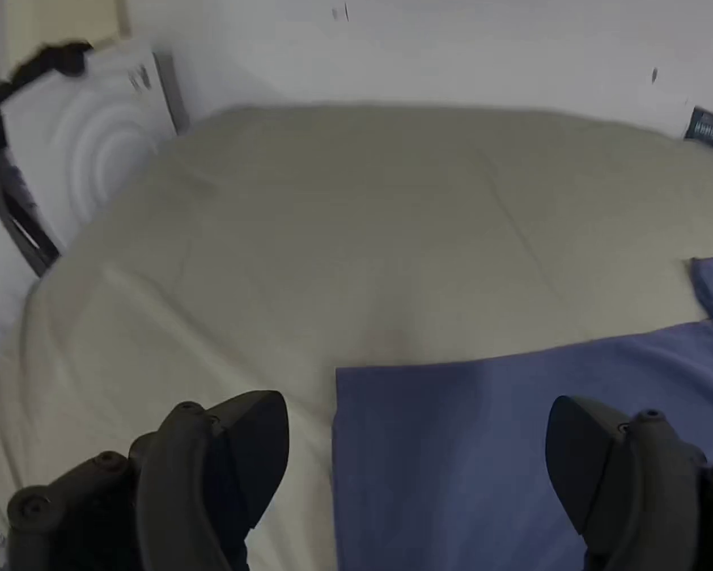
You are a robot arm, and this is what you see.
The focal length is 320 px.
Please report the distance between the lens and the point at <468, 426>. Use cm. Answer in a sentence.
From the lens, the point at <468, 426> is about 22.5 cm away.
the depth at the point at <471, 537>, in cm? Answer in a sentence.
The point at <471, 537> has a depth from the camera of 17.0 cm.
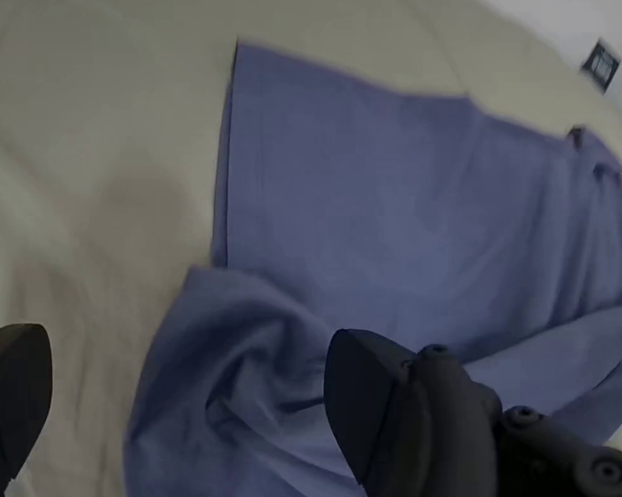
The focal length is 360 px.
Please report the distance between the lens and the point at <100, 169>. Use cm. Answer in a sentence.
From the lens, the point at <100, 169> is about 16.0 cm away.
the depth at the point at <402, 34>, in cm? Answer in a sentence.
The point at <402, 34> has a depth from the camera of 37.0 cm.
